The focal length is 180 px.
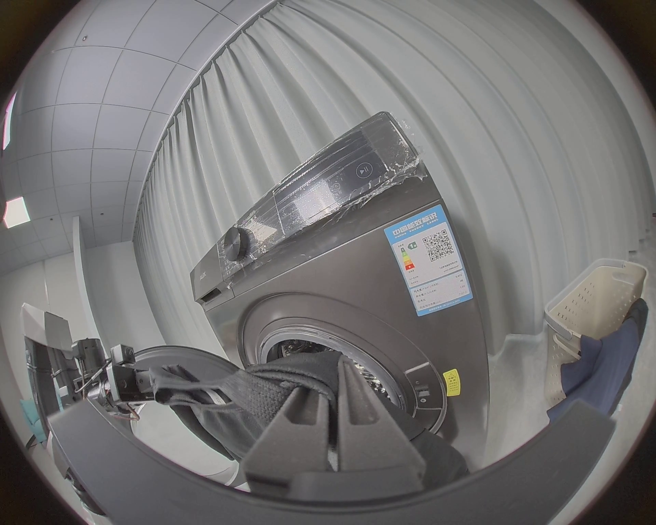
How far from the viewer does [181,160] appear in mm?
1210

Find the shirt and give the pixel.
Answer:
(274, 390)

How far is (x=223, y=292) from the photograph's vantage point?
1.147 feet

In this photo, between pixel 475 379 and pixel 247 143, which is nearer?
pixel 475 379

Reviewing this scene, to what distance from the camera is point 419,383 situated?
0.21 meters

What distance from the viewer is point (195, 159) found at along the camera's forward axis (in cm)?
110.8

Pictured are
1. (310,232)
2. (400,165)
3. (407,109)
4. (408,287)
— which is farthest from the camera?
(407,109)

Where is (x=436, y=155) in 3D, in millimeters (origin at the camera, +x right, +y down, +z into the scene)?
(393, -395, 531)

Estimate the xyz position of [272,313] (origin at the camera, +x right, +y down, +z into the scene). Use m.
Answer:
(-0.104, 0.094, 0.313)

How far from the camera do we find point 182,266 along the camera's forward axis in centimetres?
144.4

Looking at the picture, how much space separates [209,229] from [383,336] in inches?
51.56

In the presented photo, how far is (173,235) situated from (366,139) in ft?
6.78

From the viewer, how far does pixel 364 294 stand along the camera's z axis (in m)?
0.22

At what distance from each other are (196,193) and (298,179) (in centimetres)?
137.2

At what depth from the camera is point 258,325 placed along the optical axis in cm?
34.3

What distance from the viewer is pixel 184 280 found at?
58.40 inches

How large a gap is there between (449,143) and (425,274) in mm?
719

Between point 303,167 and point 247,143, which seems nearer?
point 303,167
